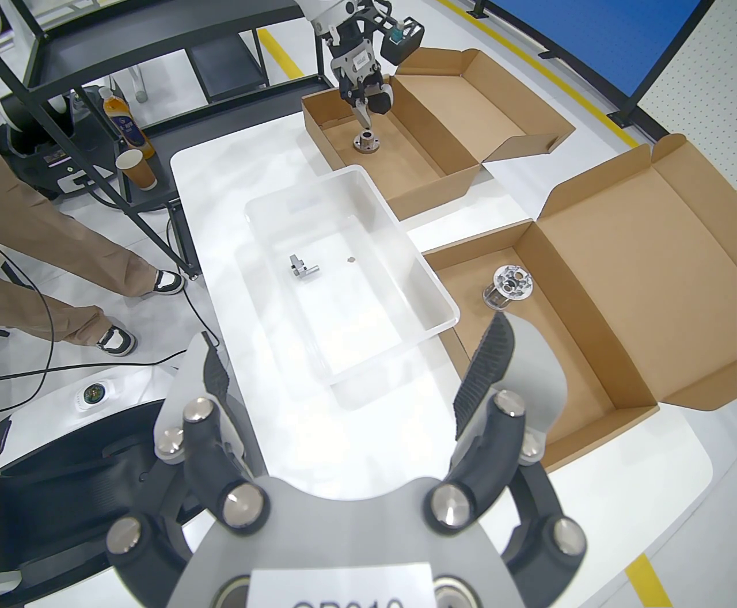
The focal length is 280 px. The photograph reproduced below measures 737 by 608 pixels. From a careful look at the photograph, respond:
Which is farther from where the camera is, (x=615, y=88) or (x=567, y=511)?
(x=615, y=88)

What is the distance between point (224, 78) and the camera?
1.482m

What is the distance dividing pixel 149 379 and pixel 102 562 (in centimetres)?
37.5

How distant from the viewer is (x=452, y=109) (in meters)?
0.564

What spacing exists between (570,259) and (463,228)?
0.181 m

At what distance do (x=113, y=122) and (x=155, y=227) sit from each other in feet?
1.737

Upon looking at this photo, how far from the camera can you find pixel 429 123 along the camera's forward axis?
546mm

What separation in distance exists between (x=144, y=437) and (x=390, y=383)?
0.685m

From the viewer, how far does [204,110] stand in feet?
2.900

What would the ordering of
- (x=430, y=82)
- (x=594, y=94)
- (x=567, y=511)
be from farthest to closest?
(x=594, y=94) > (x=430, y=82) > (x=567, y=511)

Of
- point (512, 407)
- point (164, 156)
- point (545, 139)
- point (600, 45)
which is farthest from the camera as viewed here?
point (600, 45)

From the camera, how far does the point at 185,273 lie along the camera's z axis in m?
1.141

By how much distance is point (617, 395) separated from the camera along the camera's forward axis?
38.2cm

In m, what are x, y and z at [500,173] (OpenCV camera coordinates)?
(0.725, -0.664, 1.386)

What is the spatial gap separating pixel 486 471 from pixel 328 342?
369 millimetres

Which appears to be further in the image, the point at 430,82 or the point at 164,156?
the point at 164,156

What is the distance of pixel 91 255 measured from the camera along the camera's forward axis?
2.794ft

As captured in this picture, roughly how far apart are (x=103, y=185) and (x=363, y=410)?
891 millimetres

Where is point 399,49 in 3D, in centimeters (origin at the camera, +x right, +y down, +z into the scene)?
(5.8, -37.6, 38.5)

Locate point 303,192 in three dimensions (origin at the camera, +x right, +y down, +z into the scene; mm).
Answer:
(-95, -180, 450)

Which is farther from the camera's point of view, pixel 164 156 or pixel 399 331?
pixel 164 156

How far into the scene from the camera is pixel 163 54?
1.684 ft

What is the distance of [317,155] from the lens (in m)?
0.568
